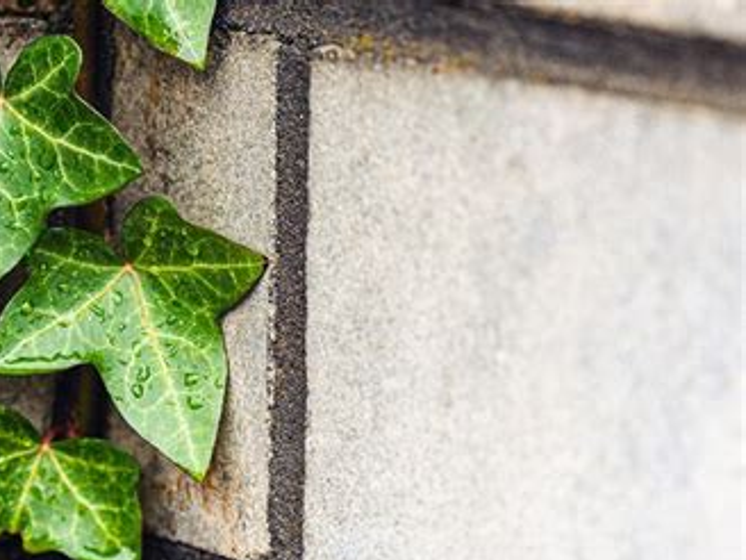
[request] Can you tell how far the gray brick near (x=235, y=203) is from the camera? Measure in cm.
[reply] 48.9 cm
